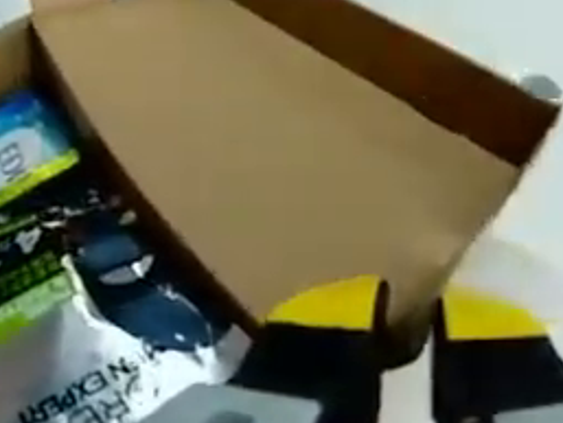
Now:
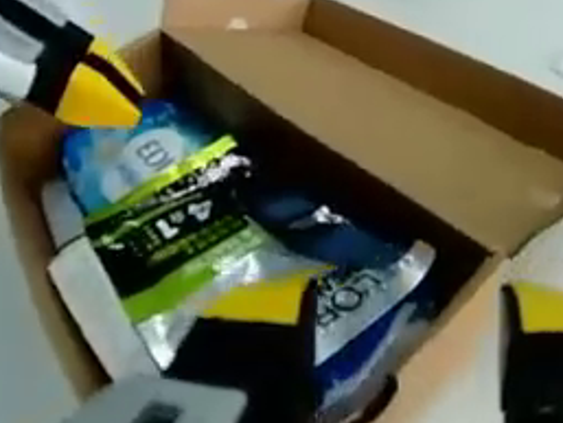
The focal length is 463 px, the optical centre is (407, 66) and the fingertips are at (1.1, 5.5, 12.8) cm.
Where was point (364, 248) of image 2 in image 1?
[176, 322]
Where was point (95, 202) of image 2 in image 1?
out of view
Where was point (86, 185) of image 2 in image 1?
out of view
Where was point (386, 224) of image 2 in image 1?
[208, 293]
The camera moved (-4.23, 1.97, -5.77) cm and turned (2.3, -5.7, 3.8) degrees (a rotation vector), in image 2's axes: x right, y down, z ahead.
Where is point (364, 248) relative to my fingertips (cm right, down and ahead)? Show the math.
In image 1: (176, 322)
Lens distortion: too large to triangulate
Estimated depth ~ 18.9 cm
Right of the camera ~ -1.8 cm
Down from the camera ~ 7.9 cm
Offset = (right, down, depth) - fingertips = (-1.8, 7.9, 18.9) - (1.1, 5.5, 12.8) = (-2.9, 2.4, 6.1) cm
Between the fingers? no
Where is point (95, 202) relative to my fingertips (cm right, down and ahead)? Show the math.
In image 1: out of view, so can't triangulate
Estimated depth ~ 23.5 cm
Right of the camera ~ -19.7 cm
Down from the camera ~ 8.6 cm
Offset = (right, down, depth) - fingertips = (-19.7, 8.6, 23.5) - (1.1, 5.5, 12.8) = (-20.8, 3.1, 10.7) cm
Between the fingers? no
